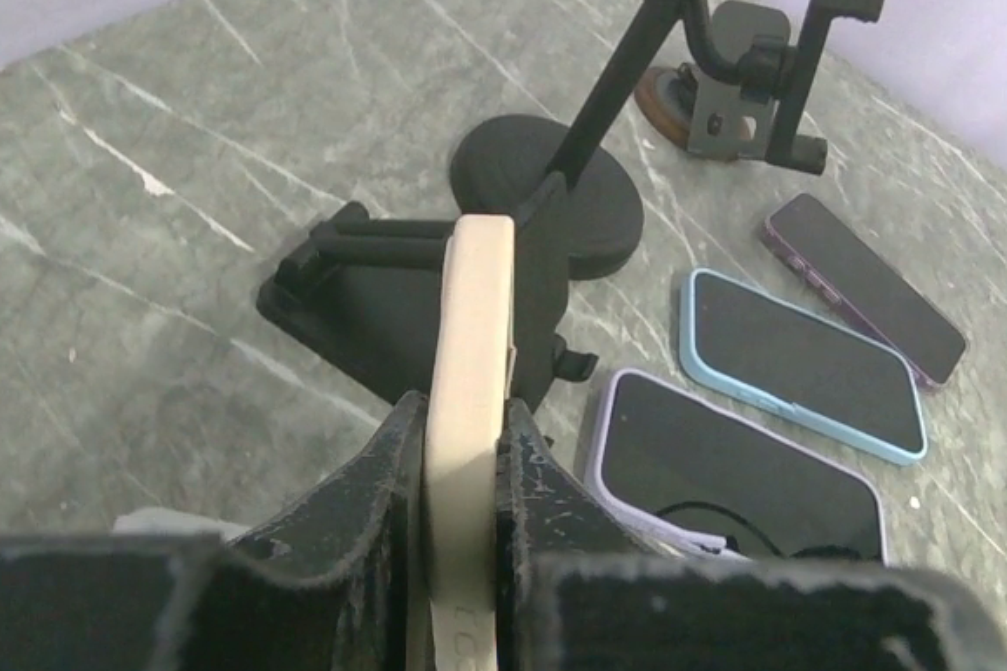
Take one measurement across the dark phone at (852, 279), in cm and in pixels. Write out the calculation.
Real size ≈ 14.6 cm
Endpoints: (777, 209), (952, 371)
Size in pixels = √((952 - 777)² + (371 - 209)²) = 238 px
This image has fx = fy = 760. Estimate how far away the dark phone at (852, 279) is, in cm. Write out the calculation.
Depth = focal length · real size / size in pixels = 760 · 14.6 / 238 = 46.6 cm
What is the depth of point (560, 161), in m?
0.40
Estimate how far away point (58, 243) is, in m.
0.29
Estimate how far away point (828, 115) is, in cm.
63.1
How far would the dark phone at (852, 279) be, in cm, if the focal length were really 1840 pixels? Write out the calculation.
Depth = focal length · real size / size in pixels = 1840 · 14.6 / 238 = 112.9 cm
